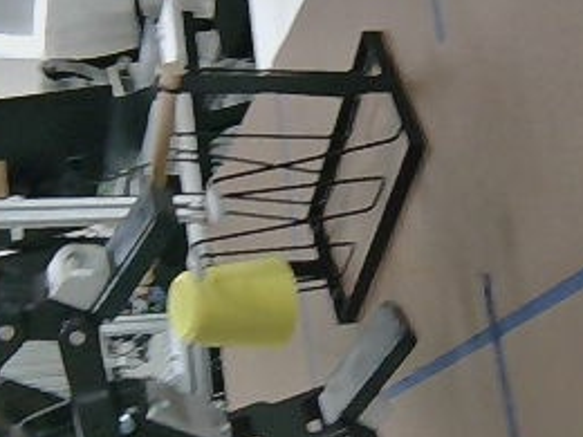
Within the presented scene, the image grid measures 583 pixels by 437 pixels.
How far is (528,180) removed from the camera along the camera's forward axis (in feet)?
1.987

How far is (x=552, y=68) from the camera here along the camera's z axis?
574 mm

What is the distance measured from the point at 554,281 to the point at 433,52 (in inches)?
8.65

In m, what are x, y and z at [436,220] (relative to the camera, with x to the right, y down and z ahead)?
(0.103, 0.001, 0.732)

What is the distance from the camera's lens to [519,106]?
612mm

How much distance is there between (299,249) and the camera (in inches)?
41.22

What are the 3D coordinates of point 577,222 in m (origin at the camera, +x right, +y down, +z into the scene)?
(0.155, 0.002, 0.552)

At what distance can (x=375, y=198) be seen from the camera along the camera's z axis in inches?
32.80

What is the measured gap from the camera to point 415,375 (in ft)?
2.554

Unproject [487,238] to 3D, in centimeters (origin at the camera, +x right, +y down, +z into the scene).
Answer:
(12.6, 1.3, 65.6)

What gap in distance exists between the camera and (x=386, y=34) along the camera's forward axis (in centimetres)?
81.0

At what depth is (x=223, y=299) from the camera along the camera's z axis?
31.79 inches

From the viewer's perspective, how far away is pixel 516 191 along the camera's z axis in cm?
61.8

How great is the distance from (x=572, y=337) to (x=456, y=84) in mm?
210

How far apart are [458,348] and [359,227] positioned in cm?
19.8
